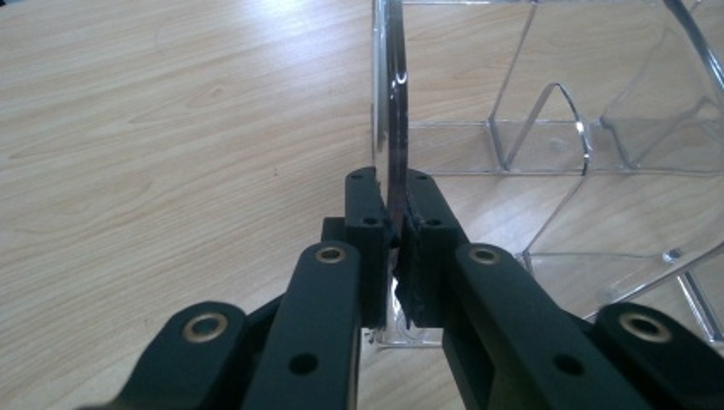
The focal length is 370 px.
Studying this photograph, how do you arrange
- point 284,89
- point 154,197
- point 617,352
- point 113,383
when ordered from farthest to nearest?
point 284,89 → point 154,197 → point 113,383 → point 617,352

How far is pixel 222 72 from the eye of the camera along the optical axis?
0.926 feet

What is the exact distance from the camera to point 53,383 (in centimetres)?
17.1

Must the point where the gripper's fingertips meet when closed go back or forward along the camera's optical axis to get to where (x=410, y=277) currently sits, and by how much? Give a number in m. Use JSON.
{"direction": "back", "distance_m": 0.020}

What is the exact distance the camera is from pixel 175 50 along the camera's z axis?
297mm

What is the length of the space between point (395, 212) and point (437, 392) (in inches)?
4.56

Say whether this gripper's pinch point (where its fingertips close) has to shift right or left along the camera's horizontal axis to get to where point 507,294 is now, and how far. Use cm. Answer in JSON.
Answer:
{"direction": "right", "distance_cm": 2.1}

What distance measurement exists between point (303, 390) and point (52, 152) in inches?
11.18

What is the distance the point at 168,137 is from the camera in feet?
0.817

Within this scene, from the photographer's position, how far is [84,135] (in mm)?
251

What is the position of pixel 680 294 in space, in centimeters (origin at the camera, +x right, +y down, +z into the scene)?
(16.4, 4.6, 19.0)

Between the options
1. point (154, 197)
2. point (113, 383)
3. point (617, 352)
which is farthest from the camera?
point (154, 197)

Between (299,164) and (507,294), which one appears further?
(299,164)

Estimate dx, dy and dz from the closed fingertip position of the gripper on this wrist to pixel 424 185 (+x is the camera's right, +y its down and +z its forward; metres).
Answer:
(0.013, -0.001, 0.000)

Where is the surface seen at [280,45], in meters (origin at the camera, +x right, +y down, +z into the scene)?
(-0.066, -0.129, 0.298)

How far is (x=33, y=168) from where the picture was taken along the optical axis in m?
0.237

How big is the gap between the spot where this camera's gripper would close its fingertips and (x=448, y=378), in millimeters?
111

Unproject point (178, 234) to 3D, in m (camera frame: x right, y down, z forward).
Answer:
(-0.105, 0.017, 0.211)

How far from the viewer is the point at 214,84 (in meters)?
0.276

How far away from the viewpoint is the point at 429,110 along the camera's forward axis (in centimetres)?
25.9

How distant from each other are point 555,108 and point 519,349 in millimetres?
249

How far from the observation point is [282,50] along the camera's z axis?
295mm

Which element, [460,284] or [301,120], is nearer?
[460,284]

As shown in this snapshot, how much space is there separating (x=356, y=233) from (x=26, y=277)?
8.43 inches

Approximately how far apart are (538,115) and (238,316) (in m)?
0.253

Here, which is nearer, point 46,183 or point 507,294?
point 507,294

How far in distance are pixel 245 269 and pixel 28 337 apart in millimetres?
108
